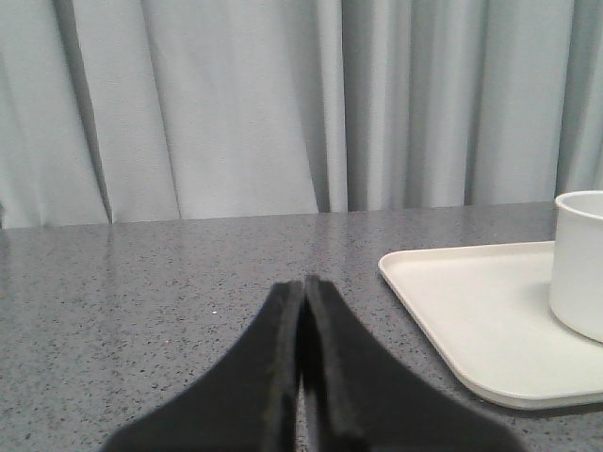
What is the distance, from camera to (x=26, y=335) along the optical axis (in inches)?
13.59

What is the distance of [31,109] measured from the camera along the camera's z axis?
566mm

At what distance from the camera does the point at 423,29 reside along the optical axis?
63.7 centimetres

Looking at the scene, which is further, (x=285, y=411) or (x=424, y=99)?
(x=424, y=99)

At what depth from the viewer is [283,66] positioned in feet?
1.96

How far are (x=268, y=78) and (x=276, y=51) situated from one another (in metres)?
0.04

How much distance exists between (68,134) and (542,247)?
0.56 metres

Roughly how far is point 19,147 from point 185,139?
20.2 cm

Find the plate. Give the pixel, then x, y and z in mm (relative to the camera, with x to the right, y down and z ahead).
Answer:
[471, 311], at (131, 82, 359)

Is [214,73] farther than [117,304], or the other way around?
[214,73]

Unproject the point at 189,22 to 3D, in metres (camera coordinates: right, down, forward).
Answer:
(-0.141, -0.230, 0.584)

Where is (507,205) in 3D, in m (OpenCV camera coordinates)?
(0.291, 0.001, 0.660)

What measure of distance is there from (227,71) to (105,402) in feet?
1.42

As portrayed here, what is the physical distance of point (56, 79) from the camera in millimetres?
561

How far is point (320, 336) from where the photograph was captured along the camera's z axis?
0.295 ft

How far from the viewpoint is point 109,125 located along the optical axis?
22.84 inches

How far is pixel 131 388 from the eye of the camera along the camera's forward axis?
0.924 feet

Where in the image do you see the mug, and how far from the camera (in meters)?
(580, 264), 0.305 meters

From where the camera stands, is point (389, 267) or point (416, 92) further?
point (416, 92)
